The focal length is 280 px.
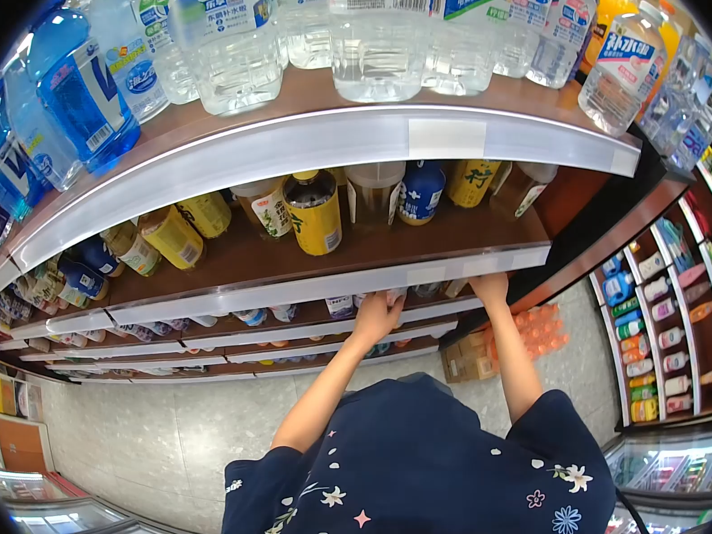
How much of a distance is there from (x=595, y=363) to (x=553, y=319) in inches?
53.59

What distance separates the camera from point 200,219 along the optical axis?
38.0cm

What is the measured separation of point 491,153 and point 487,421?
163.0 cm

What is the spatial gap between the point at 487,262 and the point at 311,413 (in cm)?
37.2

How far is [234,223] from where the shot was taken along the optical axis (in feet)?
1.44

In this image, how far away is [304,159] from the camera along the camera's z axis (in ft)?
0.57

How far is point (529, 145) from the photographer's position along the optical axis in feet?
0.61

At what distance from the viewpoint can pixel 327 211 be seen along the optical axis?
1.078 feet

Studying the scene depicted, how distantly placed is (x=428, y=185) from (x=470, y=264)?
159mm

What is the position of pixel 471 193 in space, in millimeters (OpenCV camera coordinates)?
(187, -121, 411)

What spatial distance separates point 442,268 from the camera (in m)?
0.43

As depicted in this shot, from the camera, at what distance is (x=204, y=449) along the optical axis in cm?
123.2

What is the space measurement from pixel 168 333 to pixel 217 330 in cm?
16.6

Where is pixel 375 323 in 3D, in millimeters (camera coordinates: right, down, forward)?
(32, 95, 459)

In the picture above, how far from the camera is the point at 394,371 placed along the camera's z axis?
1.43m

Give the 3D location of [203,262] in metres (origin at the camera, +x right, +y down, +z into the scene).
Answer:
(-0.273, -0.011, 0.440)

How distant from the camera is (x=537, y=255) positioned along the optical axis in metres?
0.44
